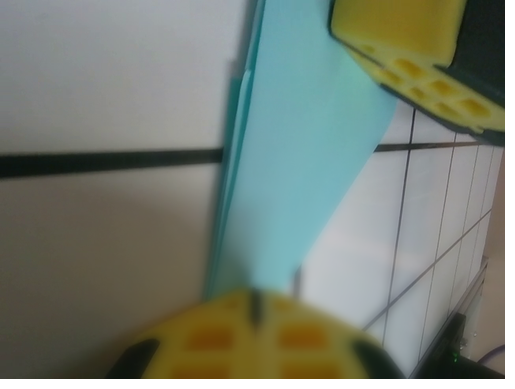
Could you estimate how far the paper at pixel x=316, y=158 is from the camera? Looks like 11.1 cm.
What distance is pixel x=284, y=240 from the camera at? It's 10.6 cm away.
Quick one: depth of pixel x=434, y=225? Depth: 24.2 cm.
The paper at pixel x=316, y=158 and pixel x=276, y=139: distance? It's about 2.4 cm.
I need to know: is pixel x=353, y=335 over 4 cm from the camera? Yes.
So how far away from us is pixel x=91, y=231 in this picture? 6.1 cm.
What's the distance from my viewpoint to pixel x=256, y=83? Looks like 8.4 cm.
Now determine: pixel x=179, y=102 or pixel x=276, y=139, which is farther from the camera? Pixel x=276, y=139 is deeper.
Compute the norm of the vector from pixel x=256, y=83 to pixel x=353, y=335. They're about 6.5 cm apart.
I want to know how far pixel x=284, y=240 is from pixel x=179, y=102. Somewhere around 5.9 cm.
